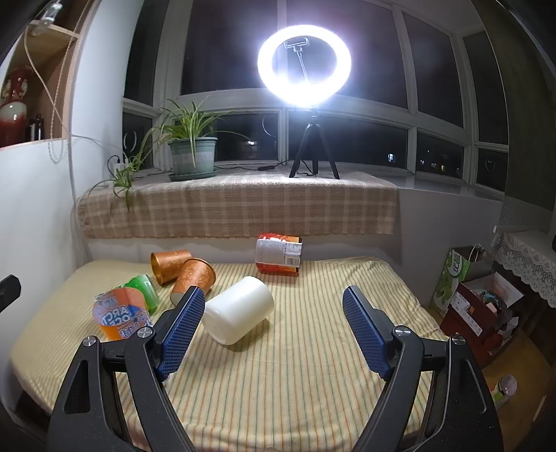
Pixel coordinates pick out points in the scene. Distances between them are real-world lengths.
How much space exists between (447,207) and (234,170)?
72.6 cm

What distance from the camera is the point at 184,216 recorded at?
0.477m

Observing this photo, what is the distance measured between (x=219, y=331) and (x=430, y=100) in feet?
5.784

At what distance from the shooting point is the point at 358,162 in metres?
1.208

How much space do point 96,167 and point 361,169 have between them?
133.0 cm

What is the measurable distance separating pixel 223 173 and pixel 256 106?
64.0cm

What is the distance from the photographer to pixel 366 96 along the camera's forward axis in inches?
41.38

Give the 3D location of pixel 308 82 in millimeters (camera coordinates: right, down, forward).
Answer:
(90, -394, 463)

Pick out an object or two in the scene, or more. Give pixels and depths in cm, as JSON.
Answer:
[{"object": "checked ledge", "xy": [236, 208], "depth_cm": 47.5}, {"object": "red-and-white cup", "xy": [279, 253], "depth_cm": 42.7}, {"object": "white cup", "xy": [238, 314], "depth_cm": 26.2}, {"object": "potted plant", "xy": [193, 156], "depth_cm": 44.5}, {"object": "tripod", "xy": [306, 70], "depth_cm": 45.2}]

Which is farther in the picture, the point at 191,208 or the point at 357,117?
the point at 357,117

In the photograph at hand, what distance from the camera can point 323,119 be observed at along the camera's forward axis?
1.104m

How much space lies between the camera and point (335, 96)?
3.414 ft

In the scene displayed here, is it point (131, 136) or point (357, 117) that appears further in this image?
point (357, 117)

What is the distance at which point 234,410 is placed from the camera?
0.573ft

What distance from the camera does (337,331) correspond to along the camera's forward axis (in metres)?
0.291

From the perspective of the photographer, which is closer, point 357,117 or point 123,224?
point 123,224

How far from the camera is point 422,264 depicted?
57.1cm

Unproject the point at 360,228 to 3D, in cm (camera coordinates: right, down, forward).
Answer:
(21.5, -0.7, 50.1)
